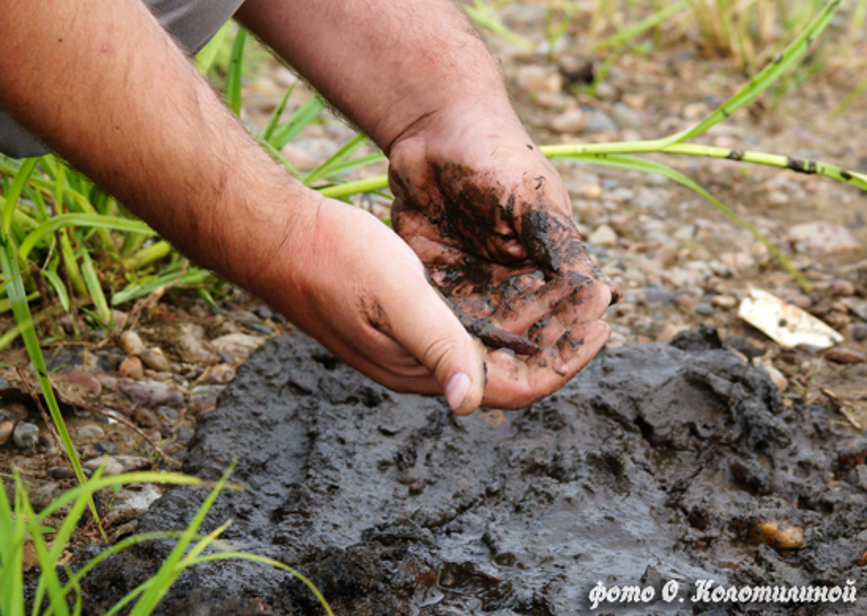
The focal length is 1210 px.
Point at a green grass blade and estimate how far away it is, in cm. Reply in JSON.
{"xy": [703, 192], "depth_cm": 66.5}
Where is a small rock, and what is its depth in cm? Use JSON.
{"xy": [823, 237], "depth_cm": 86.9}
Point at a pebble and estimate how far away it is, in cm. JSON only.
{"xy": [152, 393], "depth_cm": 62.9}
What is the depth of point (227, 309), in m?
0.72
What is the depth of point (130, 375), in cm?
64.2
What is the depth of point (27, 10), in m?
0.46
